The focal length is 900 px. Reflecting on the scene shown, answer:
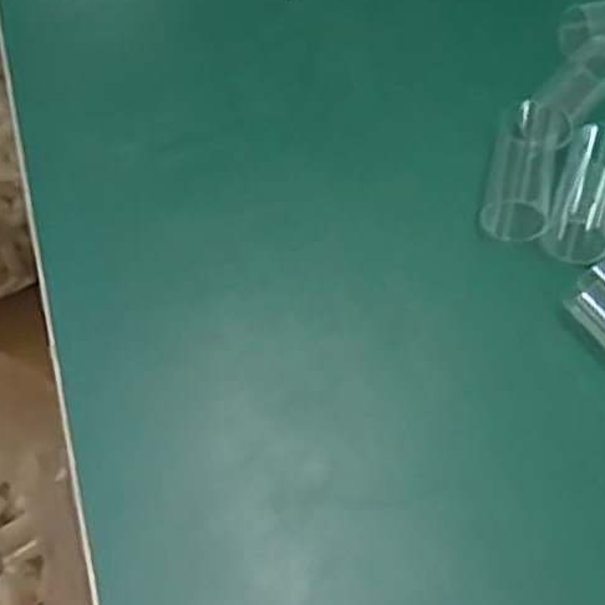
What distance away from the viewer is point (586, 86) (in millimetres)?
346

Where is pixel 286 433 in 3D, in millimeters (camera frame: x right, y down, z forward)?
(-5, 39, 270)

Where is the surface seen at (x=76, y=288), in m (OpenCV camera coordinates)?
(-0.073, -0.005, 0.286)

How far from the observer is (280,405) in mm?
274

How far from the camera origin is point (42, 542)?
0.836 metres

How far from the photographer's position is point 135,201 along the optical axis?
0.309m

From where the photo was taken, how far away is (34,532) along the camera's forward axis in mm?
836

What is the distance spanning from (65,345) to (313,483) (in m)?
0.085

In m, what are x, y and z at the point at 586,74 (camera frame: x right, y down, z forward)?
(0.107, -0.086, 0.350)

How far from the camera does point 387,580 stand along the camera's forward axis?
0.248m

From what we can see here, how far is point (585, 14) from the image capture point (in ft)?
1.177

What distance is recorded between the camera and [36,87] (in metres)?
0.331

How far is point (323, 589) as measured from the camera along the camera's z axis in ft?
0.802
